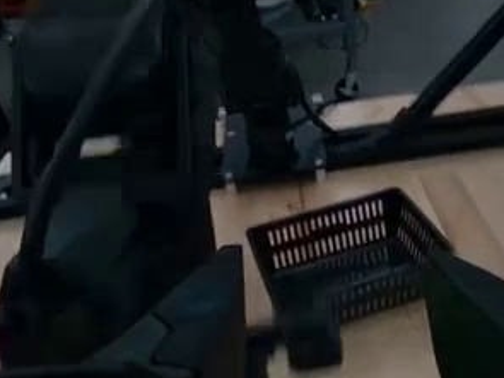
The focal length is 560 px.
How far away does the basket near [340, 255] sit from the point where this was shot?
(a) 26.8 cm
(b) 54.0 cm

b

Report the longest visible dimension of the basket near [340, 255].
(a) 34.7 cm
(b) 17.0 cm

b

